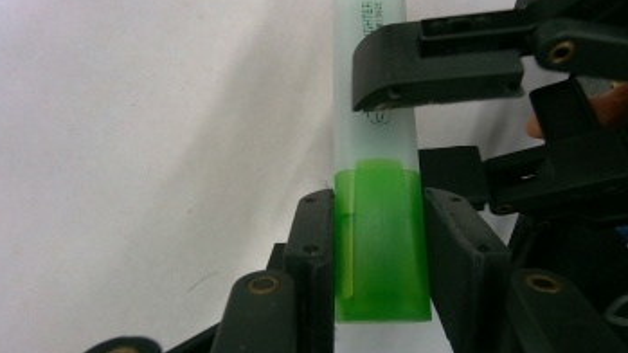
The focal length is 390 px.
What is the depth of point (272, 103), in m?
0.186
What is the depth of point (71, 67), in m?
0.168
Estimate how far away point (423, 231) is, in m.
0.090
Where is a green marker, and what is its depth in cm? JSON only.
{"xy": [382, 283], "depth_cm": 8.4}
